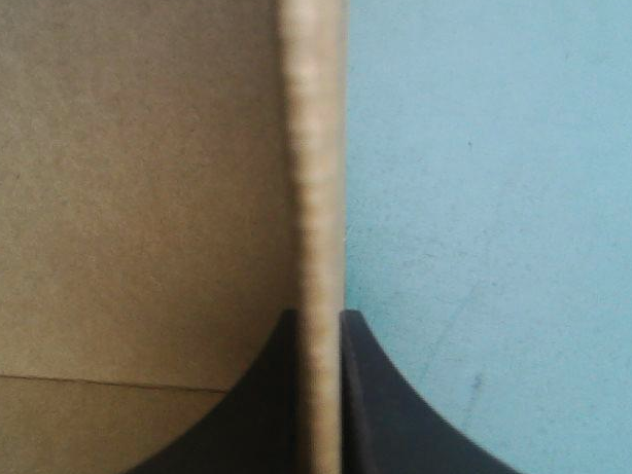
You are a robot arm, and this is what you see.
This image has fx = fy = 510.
**how far is it the point at 552,161 to the point at 628,181
Answer in centimetres. Number only.**
4.9

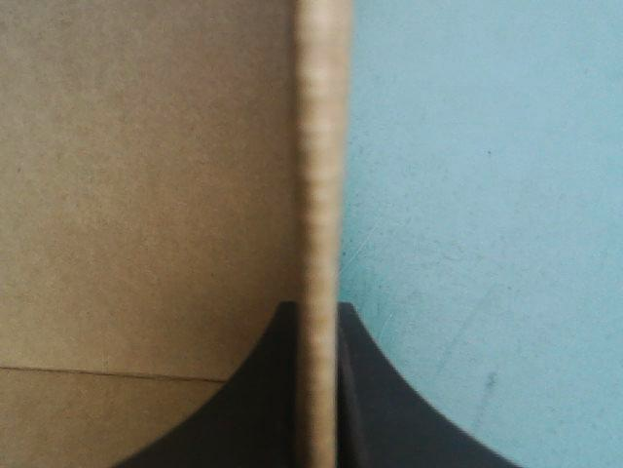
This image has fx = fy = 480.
**how far is it the point at 243,399 to the point at 484,47
Answer in centimetres. Number only.**
32.2

